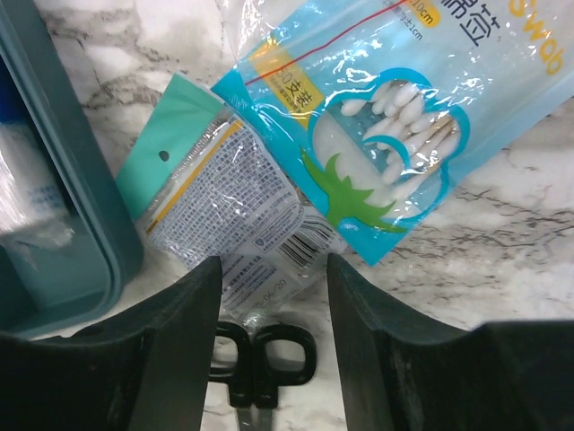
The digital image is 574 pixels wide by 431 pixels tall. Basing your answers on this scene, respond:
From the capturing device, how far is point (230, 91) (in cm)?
13.2

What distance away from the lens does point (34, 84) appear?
0.130 m

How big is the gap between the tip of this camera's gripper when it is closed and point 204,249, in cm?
3.2

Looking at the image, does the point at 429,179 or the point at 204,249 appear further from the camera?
the point at 204,249

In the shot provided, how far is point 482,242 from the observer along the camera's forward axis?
14.9 cm

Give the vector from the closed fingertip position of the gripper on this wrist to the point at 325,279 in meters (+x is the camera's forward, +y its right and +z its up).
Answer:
(0.013, 0.022, -0.009)

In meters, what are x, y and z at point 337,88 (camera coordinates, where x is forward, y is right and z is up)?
(0.128, 0.018, 0.047)

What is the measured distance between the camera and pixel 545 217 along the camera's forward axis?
0.472ft

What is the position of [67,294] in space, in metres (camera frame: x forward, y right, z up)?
(0.177, -0.113, -0.039)

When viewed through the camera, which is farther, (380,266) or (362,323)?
(380,266)

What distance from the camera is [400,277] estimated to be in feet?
0.516

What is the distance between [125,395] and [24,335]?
0.139 metres

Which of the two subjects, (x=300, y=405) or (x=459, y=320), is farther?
(x=300, y=405)

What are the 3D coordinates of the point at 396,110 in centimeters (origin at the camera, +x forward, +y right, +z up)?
(12.6, 3.9, 3.8)

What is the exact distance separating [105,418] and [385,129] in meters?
0.117

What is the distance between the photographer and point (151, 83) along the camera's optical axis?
0.150 metres

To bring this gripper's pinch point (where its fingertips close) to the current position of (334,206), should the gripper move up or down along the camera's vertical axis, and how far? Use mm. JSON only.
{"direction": "up", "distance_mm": 24}

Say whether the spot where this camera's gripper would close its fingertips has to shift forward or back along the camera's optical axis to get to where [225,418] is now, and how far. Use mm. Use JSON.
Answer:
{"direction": "forward", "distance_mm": 39}

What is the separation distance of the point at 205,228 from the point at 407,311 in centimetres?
9.4

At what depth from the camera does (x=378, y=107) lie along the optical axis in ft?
0.416

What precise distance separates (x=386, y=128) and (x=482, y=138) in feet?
0.112

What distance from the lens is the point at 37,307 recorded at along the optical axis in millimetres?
181

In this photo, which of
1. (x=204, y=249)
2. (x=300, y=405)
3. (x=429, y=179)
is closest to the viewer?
(x=429, y=179)

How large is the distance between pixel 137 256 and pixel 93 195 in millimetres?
36

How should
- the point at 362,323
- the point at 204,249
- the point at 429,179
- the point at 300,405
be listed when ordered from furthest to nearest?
1. the point at 300,405
2. the point at 204,249
3. the point at 429,179
4. the point at 362,323

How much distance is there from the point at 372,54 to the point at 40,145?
0.142 metres

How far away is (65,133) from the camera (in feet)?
0.445
